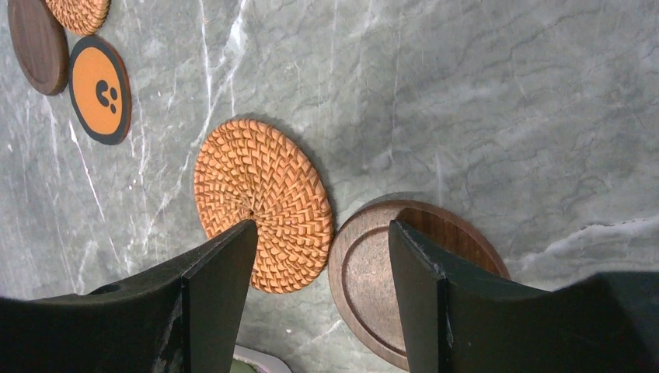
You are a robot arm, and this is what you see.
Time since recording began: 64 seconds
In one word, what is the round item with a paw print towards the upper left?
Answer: Coaster
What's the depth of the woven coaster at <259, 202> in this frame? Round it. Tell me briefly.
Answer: Close to 0.20 meters.
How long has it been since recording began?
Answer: 64 seconds
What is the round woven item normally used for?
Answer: Resting drinks on
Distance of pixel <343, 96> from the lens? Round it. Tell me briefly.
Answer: Its depth is about 0.16 meters.
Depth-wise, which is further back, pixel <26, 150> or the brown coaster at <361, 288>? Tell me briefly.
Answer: Looks like pixel <26, 150>.
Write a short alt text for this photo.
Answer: A black gripper reaches over several round coasters on a grey marbled surface.
